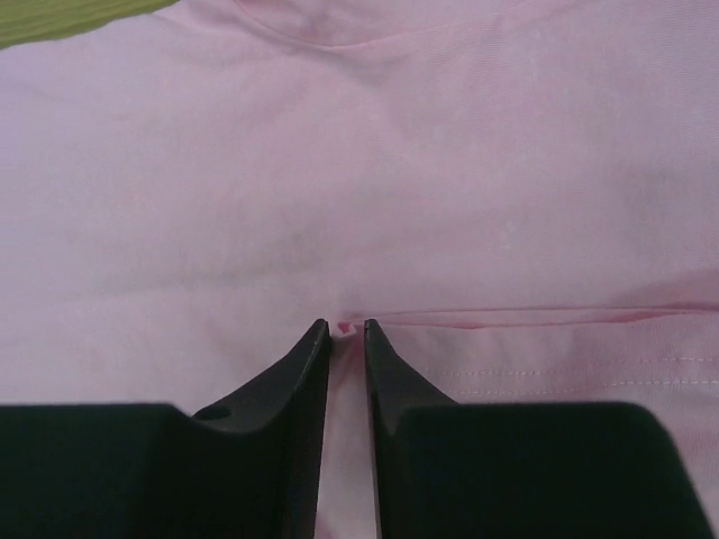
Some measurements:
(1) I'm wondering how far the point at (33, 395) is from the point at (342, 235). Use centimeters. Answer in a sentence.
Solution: I'd say 14.9 cm.
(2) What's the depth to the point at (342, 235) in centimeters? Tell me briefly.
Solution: About 16.2 cm from the camera.
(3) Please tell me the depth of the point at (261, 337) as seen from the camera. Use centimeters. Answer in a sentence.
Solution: I'd estimate 16.7 cm.
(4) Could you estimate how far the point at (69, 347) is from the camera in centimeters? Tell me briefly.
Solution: About 18.1 cm.
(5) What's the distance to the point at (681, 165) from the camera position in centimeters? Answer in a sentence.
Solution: I'd estimate 14.3 cm.
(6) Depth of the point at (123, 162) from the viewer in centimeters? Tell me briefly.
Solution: Roughly 17.7 cm from the viewpoint.
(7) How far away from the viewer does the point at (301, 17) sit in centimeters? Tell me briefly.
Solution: Close to 16.4 cm.
